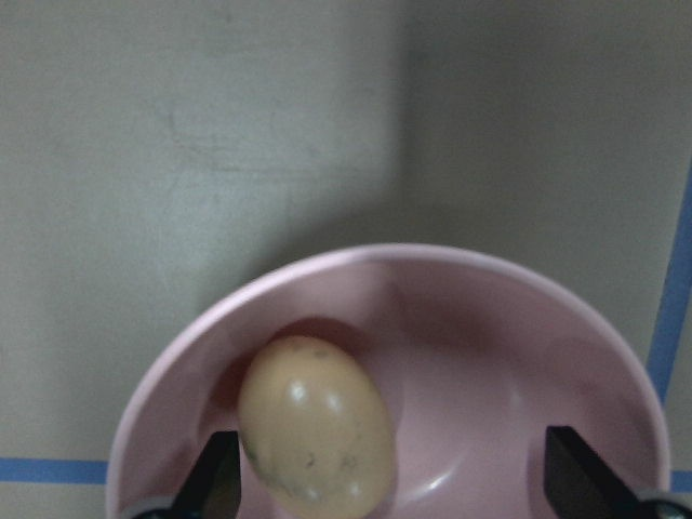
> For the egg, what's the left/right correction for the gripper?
0.022 m to the left
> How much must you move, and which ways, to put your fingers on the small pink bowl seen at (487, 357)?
0.031 m to the right, 0.028 m up, 0.001 m back
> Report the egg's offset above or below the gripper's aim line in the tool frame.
0.012 m up
